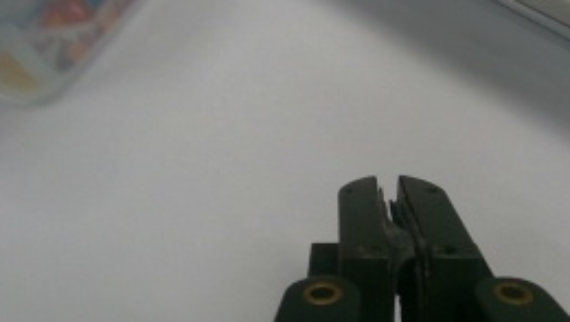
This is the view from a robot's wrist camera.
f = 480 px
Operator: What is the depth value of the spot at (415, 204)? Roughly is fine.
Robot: 9 cm
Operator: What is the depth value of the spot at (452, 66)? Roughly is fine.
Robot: 18 cm
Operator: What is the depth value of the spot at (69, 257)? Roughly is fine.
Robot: 17 cm
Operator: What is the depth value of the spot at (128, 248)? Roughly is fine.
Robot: 17 cm
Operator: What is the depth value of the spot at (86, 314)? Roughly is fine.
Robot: 16 cm
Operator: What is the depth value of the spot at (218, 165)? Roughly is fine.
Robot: 18 cm
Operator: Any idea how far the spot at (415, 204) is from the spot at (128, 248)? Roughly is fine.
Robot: 11 cm
